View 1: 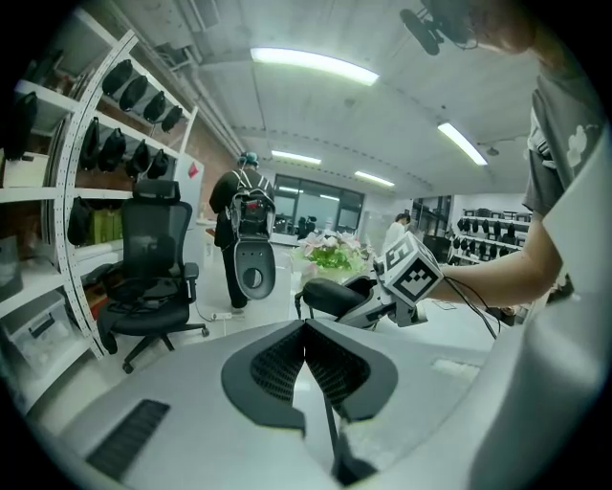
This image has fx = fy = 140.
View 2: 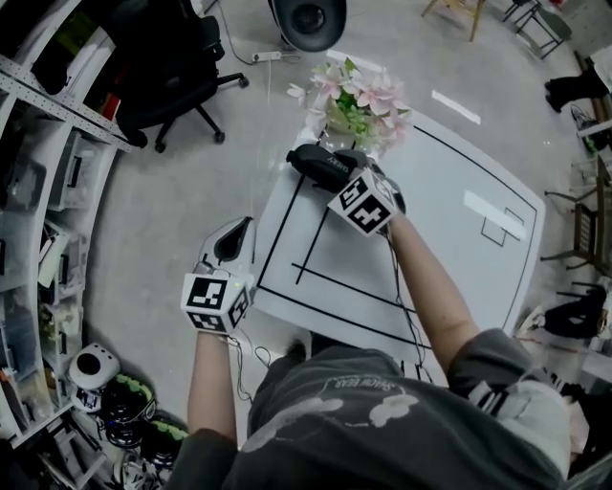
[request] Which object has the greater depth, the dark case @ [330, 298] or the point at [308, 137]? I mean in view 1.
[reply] point at [308, 137]
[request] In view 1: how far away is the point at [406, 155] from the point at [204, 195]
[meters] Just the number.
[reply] 4.33
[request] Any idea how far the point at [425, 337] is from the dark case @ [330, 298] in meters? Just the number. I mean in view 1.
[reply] 0.26
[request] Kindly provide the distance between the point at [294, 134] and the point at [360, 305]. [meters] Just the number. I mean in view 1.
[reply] 3.67
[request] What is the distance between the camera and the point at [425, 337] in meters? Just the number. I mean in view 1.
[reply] 0.24
